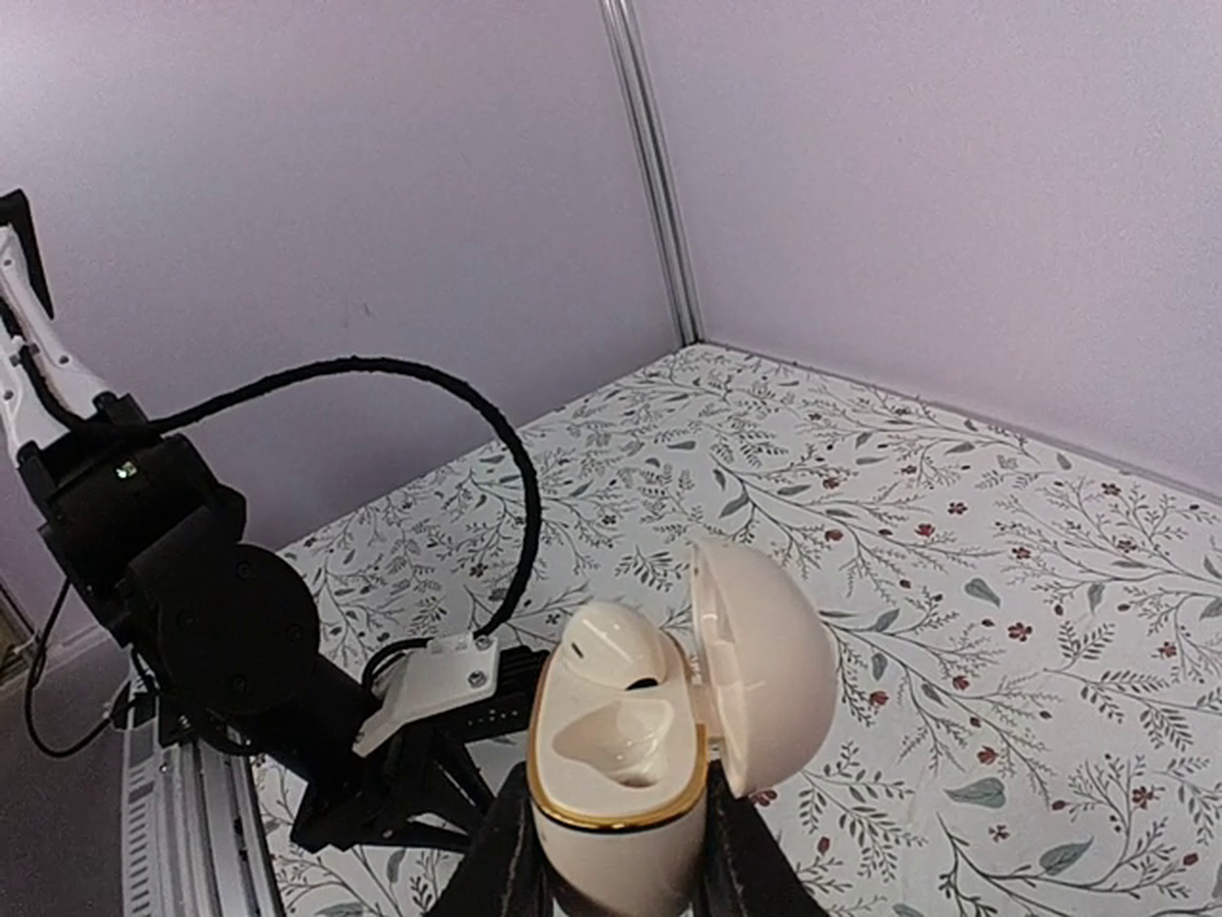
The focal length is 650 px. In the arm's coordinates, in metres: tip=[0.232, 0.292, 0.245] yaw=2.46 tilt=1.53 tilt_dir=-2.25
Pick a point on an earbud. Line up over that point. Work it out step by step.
Earbud: at (608, 644)
Going straight down, the gripper lands at: (621, 788)
Offset right in the picture ≈ 0.004 m
Offset up in the picture ≈ 0.008 m
Picture right, in the arm's axes = (cos(yaw), sin(yaw)) = (cos(2.46), sin(2.46)) = (-0.777, 0.630)
Picture up, in the arm's axes = (-sin(yaw), cos(yaw)) = (-0.630, -0.777)
Move = offset right * picture right + offset up * picture up = 0.004 * (-0.777, 0.630) + 0.008 * (-0.630, -0.777) = (-0.008, -0.004) m
Goal = tip + move = (0.232, 0.292) + (-0.008, -0.004) = (0.224, 0.288) m
Distance to move = sqrt((-0.008)^2 + (-0.004)^2) = 0.009 m
Lined up before the move (within 0.02 m)? 0.009 < 0.02, so yes
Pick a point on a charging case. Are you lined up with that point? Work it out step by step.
Charging case: at (631, 725)
Going straight down, the gripper lands at: (621, 788)
Offset right in the picture ≈ 0.006 m
Offset up in the picture ≈ -0.004 m
Picture right, in the arm's axes = (cos(yaw), sin(yaw)) = (cos(2.46), sin(2.46)) = (-0.777, 0.630)
Picture up, in the arm's axes = (-sin(yaw), cos(yaw)) = (-0.630, -0.777)
Move = offset right * picture right + offset up * picture up = 0.006 * (-0.777, 0.630) + (-0.004) * (-0.630, -0.777) = (-0.002, 0.007) m
Goal = tip + move = (0.232, 0.292) + (-0.002, 0.007) = (0.230, 0.299) m
Distance to move = sqrt((-0.002)^2 + 0.007^2) = 0.007 m
Lined up (within 0.02 m)? 0.007 < 0.02, so yes
